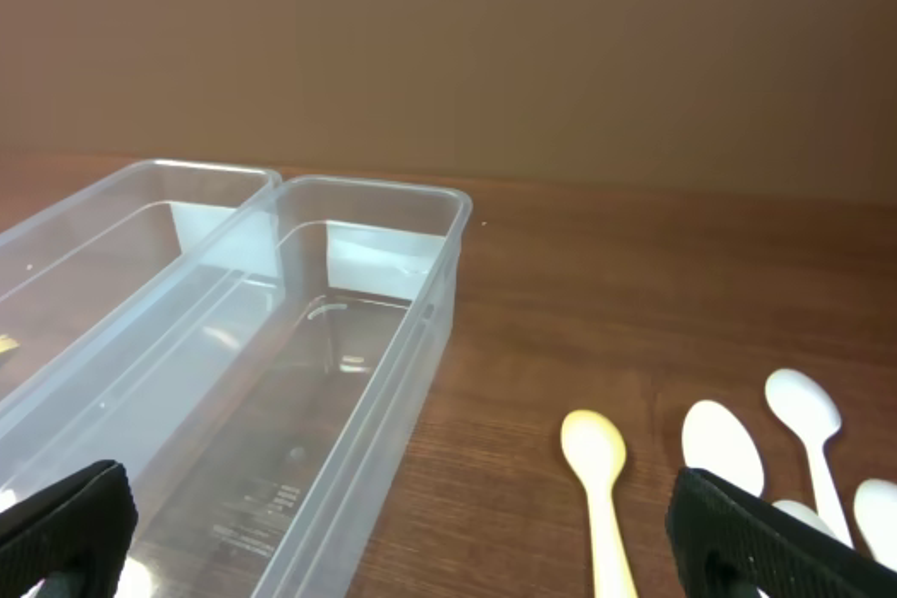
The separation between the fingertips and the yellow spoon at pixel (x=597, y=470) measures 22.7 cm.
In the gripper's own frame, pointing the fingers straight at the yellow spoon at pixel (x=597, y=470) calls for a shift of 10.2 cm to the right and 13.5 cm down.
